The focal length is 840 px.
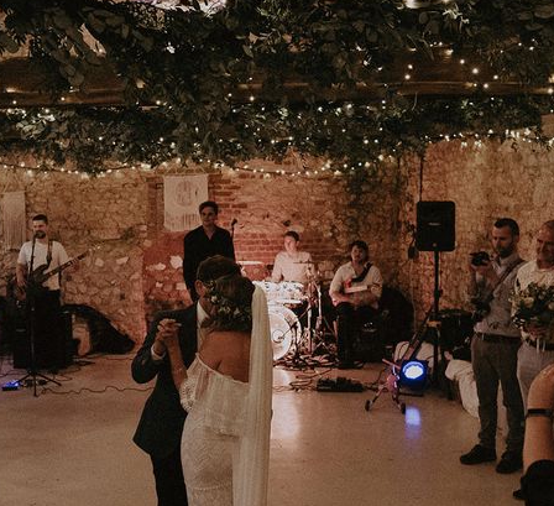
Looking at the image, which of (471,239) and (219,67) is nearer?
(219,67)

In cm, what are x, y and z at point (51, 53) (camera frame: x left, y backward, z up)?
(97, -369, 86)

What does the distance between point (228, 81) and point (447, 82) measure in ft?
7.22

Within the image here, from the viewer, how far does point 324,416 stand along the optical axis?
738 cm

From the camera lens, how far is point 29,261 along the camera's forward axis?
10486 mm

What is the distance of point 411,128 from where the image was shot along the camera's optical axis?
856cm

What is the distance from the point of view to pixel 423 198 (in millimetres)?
10963

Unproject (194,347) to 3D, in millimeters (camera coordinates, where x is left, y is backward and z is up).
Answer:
(358, -3694, -412)

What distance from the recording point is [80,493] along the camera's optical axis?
5402 millimetres

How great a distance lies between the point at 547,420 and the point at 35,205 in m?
10.9

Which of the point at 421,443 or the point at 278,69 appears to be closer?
the point at 278,69

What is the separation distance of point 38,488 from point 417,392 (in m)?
3.94

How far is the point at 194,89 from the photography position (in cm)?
443

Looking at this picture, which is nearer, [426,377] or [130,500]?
[130,500]

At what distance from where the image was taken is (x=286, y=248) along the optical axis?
35.9 feet

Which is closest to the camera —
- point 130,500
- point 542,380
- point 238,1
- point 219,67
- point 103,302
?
point 542,380

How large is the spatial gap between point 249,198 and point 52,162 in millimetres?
2698

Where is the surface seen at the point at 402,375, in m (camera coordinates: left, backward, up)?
(-1.21, -8.00, -1.18)

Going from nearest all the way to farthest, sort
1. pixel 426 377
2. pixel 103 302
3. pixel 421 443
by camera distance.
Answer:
1. pixel 421 443
2. pixel 426 377
3. pixel 103 302

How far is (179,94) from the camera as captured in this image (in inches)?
176

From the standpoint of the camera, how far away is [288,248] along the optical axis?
428 inches

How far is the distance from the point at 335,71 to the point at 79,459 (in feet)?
11.7

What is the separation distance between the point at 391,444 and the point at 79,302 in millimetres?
6459
